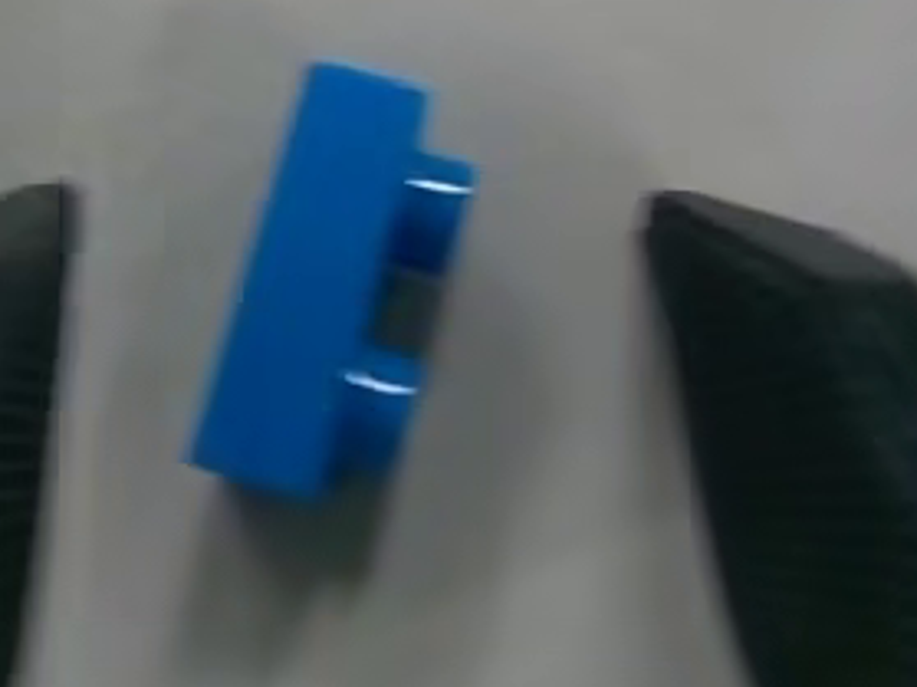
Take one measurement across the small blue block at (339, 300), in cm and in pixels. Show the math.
Real span ≈ 3.2 cm
Endpoints: (279, 495), (406, 84)
Span in the image = √((406 − 279)² + (495 − 84)²) = 430 px
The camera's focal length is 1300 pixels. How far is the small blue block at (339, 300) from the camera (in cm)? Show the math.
Depth = focal length × real span ÷ span in the image = 1300 × 3.2 ÷ 430 = 9.7 cm
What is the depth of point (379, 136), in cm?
9.7
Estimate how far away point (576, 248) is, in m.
0.11
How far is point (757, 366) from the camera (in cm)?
8.6
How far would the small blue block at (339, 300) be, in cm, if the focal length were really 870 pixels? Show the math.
Depth = focal length × real span ÷ span in the image = 870 × 3.2 ÷ 430 = 6.5 cm
